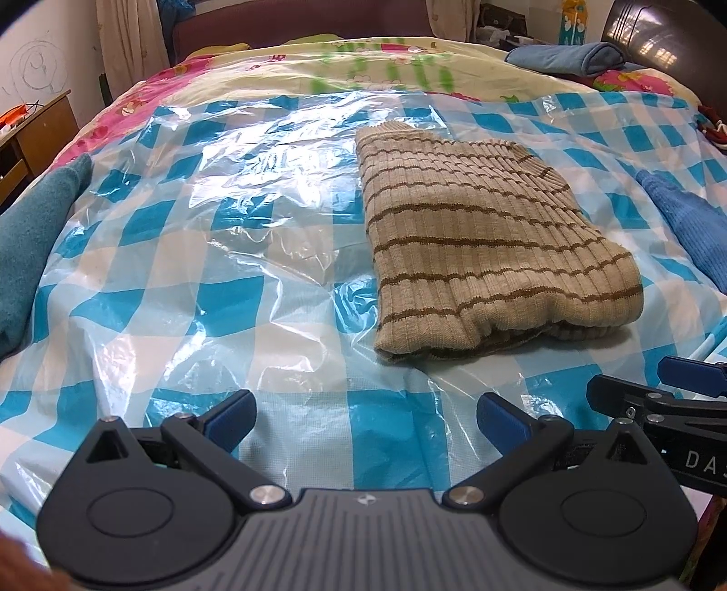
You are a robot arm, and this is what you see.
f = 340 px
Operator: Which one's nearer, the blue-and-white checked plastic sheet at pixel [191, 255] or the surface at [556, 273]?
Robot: the surface at [556, 273]
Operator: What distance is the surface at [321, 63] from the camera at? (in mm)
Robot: 584 millimetres
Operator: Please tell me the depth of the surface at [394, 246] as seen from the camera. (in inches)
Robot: 8.5 inches
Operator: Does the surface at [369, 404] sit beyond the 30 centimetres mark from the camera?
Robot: no
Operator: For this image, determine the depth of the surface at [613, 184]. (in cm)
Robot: 33.8 centimetres
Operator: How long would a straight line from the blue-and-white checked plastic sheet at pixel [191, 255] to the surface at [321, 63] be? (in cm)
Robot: 59.5 centimetres
